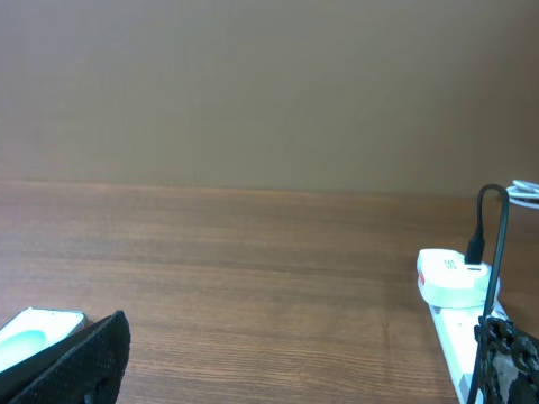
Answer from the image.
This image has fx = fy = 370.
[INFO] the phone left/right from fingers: 249 millimeters left
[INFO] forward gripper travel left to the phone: 182 millimeters
